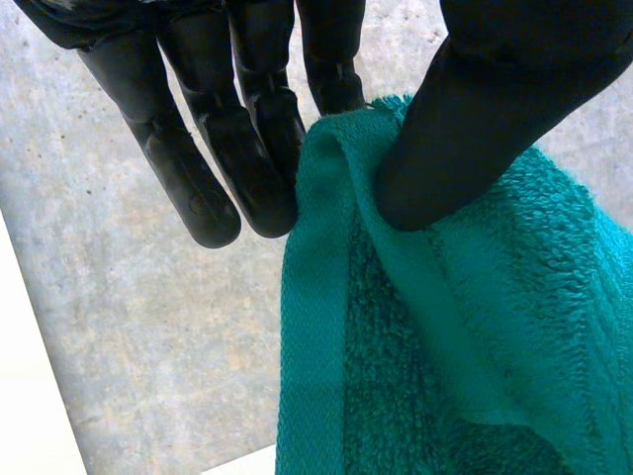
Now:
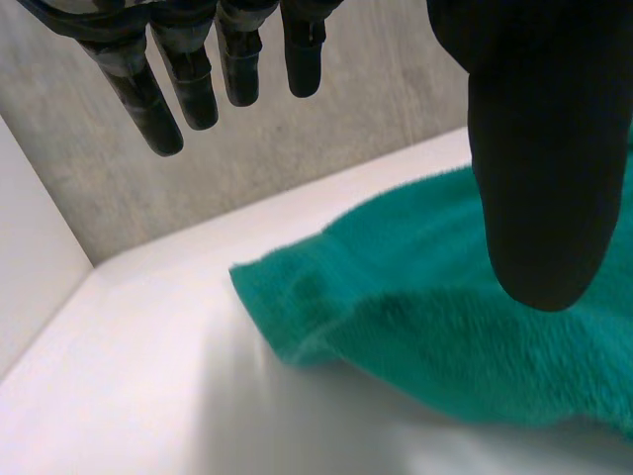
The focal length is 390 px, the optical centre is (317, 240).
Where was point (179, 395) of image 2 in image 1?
out of view
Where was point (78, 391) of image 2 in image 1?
out of view
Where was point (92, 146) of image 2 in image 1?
[126, 387]
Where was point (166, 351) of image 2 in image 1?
out of view
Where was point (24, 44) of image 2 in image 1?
[86, 299]
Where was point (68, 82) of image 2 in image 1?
[116, 329]
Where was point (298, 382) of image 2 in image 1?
out of view
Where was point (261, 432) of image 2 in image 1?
out of view
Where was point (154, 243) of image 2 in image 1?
out of view
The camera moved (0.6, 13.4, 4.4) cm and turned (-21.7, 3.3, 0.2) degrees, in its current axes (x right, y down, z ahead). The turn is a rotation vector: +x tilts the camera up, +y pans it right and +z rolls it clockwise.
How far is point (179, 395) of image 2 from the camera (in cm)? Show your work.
Same point in image 1: out of view, so can't triangulate
Depth by eye ≈ 25.5 cm
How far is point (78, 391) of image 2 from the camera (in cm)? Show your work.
Same point in image 1: out of view, so can't triangulate
Depth by eye ≈ 30.0 cm
